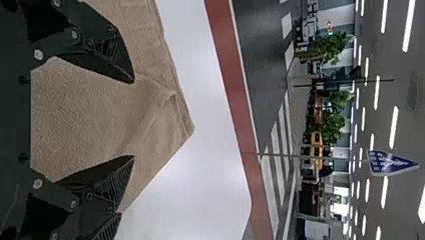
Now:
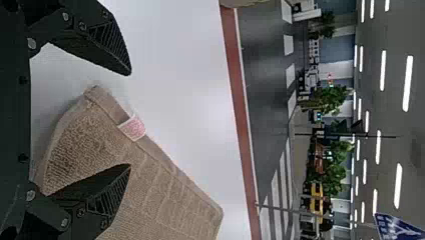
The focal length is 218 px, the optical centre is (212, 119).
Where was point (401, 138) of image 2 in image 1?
[399, 80]
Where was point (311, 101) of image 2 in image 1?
[309, 52]
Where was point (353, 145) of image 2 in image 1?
[352, 94]
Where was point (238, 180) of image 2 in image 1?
[221, 97]
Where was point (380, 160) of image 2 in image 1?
[378, 105]
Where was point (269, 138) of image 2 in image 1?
[266, 91]
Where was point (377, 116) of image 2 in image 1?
[377, 61]
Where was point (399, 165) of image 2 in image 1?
[396, 107]
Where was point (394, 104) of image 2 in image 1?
[394, 46]
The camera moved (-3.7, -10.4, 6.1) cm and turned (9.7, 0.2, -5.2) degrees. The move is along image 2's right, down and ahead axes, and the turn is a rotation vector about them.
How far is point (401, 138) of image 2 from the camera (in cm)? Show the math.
In image 1: (399, 80)
Lens distortion: small
Corrected for the turn = (399, 80) rotated by (-9.7, -0.2, 5.2) degrees = (397, 134)
Parallax in x = 397 − 401 = -4 px, too small to triangulate
Depth ≈ 533.4 cm
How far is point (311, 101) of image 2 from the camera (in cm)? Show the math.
In image 1: (309, 52)
Lens distortion: small
Corrected for the turn = (309, 52) rotated by (-9.7, -0.2, 5.2) degrees = (309, 99)
Parallax in x = 309 − 311 = -2 px, too small to triangulate
Depth ≈ 810.9 cm
